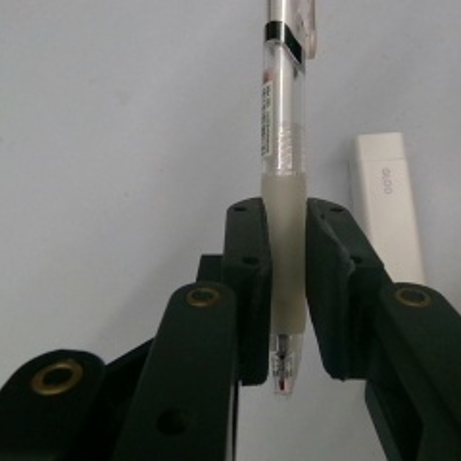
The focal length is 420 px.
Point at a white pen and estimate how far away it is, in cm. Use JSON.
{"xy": [289, 25], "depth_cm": 9.8}
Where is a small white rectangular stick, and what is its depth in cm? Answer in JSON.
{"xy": [381, 173], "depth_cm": 15.9}
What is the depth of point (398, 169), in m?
0.16
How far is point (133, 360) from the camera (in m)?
0.07
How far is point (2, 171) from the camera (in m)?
0.20
